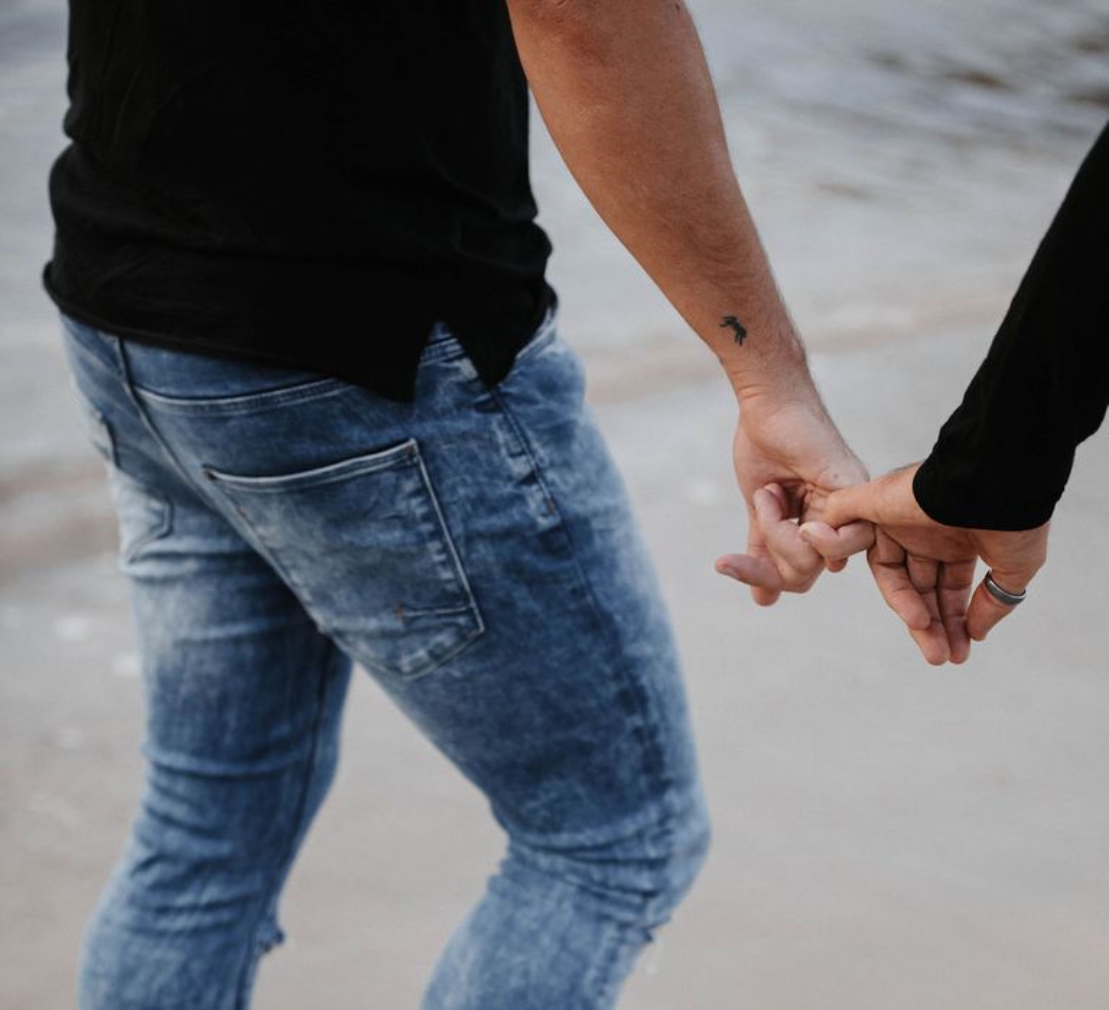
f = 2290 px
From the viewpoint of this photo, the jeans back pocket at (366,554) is 1.37 meters away.
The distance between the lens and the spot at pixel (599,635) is 1.41 meters.
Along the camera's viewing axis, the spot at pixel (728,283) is 1.36 meters out.
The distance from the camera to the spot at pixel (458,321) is 1.35 meters.
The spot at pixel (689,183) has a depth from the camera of 1.31 meters.
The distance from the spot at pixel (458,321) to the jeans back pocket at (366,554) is 0.15 meters.
